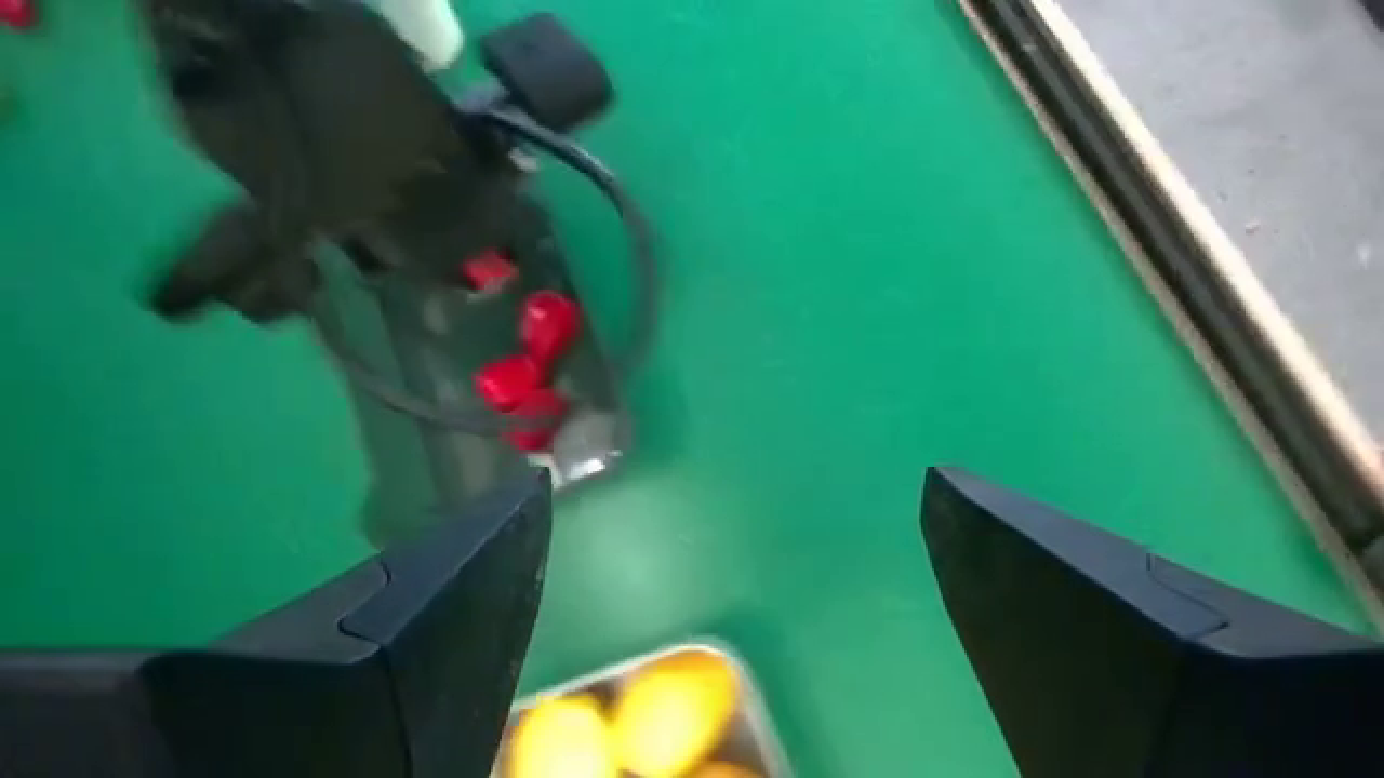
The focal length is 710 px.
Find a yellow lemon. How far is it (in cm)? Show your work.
Pixel: (675, 705)
Endpoints: (625, 689), (720, 737)
Apparent size = √((720 - 625)² + (737 - 689)²) = 106 px
Real size ≈ 4.8 cm
Distance = focal length · real size / apparent size = 710 · 4.8 / 106 = 32.2 cm
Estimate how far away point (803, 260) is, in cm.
40.5
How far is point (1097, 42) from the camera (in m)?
1.292
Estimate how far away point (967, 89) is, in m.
0.412
